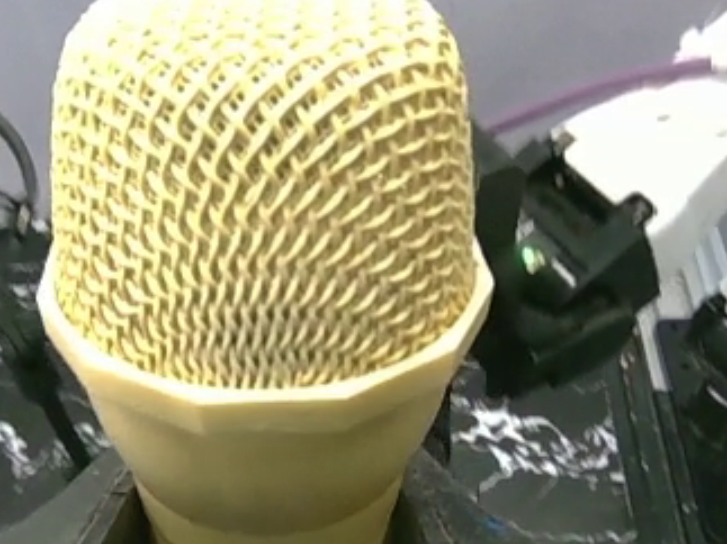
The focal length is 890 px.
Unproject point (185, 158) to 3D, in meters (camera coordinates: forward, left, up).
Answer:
(0.085, 0.017, 0.011)

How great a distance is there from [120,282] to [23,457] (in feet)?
2.182

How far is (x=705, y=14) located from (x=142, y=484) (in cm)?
74.9

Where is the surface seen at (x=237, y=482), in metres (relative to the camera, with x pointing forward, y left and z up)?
(0.097, 0.014, -0.024)

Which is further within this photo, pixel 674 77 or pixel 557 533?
pixel 557 533

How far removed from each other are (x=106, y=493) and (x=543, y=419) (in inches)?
24.88

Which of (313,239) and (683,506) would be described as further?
(683,506)

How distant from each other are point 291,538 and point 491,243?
220 mm

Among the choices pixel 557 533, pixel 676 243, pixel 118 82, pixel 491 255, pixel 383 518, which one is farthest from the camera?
pixel 557 533

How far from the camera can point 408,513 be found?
105 millimetres

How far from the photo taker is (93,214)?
0.299 feet

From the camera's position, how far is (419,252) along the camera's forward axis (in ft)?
0.304

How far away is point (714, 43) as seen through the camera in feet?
1.193

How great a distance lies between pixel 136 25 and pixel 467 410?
647 millimetres

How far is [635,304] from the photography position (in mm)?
357

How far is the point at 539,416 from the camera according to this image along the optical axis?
2.315 ft

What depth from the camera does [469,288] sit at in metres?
0.102

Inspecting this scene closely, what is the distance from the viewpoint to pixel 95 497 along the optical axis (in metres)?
0.102

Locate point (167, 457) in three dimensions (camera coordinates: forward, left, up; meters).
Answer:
(0.096, 0.022, -0.021)

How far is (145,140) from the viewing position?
0.280ft

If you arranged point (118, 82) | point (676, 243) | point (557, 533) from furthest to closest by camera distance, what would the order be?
point (557, 533) > point (676, 243) > point (118, 82)

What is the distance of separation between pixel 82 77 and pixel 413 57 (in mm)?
34
